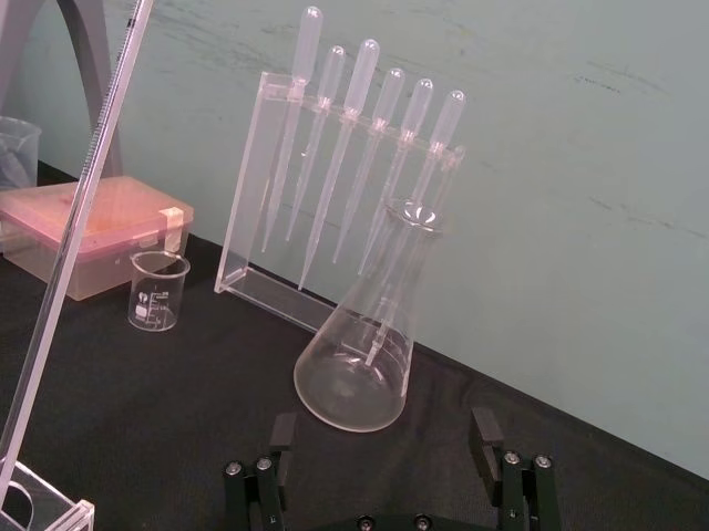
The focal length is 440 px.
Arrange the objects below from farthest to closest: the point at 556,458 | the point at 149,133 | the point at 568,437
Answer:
the point at 149,133 → the point at 568,437 → the point at 556,458

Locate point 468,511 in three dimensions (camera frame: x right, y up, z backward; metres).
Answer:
(0.069, -0.153, -0.276)

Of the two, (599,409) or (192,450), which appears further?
(599,409)

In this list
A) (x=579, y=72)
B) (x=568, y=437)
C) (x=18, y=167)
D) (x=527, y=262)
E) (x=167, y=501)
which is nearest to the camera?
(x=167, y=501)

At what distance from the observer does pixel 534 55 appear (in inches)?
21.14

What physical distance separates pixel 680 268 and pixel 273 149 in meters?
0.534

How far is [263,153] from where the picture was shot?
1.167 feet

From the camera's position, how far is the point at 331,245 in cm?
68.9

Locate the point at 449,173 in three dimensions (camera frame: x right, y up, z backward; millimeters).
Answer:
(68, 75, -328)

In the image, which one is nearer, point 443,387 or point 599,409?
point 443,387

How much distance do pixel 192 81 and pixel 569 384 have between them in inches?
30.04

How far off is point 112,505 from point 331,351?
152 millimetres

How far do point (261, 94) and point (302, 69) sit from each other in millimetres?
37

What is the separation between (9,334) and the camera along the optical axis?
0.918 ft

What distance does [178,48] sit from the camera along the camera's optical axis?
693 mm

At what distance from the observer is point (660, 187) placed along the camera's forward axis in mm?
537

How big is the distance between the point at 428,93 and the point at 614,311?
46.3 cm

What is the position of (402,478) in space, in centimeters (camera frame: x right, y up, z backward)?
(2.8, -13.4, -28.2)

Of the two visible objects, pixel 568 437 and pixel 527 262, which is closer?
pixel 568 437

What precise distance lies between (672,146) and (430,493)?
505mm

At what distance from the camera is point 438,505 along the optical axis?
27.3 cm

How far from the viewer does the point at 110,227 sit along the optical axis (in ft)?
1.068

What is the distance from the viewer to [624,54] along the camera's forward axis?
507 mm
